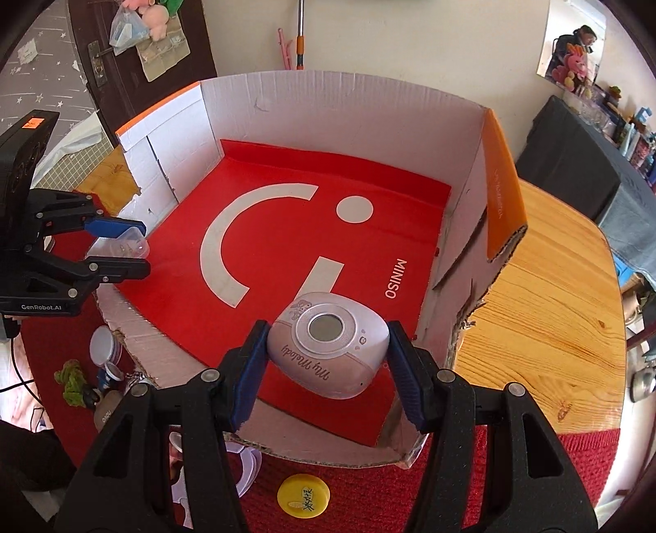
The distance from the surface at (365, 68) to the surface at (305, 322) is 1.24 m.
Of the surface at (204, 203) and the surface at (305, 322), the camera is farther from the surface at (204, 203).
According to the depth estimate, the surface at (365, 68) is 0.91 m from the camera.
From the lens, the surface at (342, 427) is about 0.12 m away.
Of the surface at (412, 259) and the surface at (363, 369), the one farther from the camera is the surface at (412, 259).
